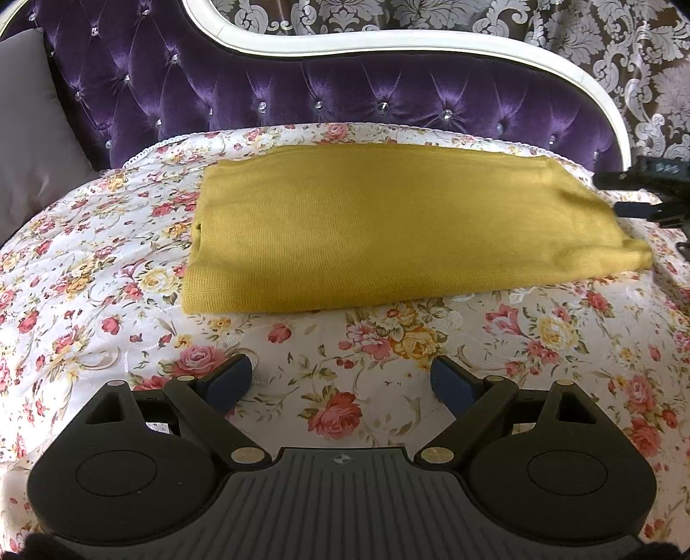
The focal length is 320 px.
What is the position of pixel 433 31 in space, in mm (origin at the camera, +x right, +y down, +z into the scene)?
(142, -394, 361)

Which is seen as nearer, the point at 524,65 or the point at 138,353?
the point at 138,353

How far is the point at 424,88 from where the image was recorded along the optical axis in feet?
1.284

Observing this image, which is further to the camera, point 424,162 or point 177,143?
point 177,143

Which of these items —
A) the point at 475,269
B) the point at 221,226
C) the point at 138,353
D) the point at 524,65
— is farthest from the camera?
the point at 524,65

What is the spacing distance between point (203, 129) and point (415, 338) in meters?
0.498

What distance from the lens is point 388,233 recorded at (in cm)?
22.3

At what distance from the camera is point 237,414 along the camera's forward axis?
0.126 meters

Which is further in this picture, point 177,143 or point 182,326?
point 177,143

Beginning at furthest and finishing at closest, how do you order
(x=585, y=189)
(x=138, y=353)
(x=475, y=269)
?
(x=585, y=189) → (x=475, y=269) → (x=138, y=353)

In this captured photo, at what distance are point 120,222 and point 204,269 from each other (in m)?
0.157

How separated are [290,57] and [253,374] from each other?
48.4 cm

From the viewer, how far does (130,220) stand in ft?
0.847

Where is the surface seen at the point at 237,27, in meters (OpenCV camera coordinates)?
(-0.178, -0.443, 0.391)

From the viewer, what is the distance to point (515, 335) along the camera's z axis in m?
0.156

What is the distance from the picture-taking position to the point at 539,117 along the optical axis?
376 mm

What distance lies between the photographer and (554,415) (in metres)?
0.064

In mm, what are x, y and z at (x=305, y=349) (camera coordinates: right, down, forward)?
(-17, 30, 153)

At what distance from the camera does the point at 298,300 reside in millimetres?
172

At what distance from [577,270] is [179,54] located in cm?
61.6

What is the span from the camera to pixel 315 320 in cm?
16.8

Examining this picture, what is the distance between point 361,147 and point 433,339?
0.816ft

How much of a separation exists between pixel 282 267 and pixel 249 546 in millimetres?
166
